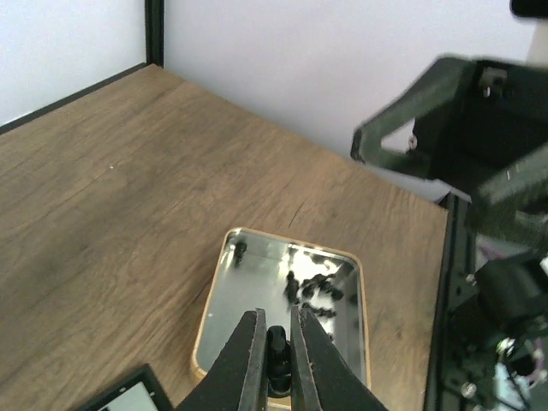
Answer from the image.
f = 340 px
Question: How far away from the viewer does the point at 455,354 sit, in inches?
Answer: About 17.2 in

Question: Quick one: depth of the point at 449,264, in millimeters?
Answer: About 552 mm

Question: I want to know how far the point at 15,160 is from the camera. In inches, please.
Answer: About 19.1 in

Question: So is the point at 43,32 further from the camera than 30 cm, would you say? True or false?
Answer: True

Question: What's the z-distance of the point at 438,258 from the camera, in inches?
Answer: About 22.2 in

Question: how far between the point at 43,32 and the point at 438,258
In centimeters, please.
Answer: About 74.9 cm

